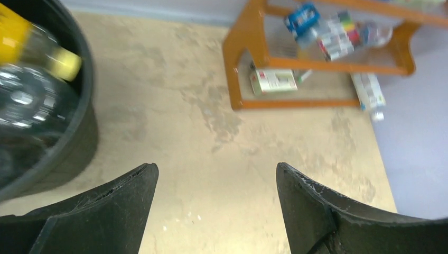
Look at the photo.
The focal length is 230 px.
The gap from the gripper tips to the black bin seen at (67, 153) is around 14.8 centimetres.
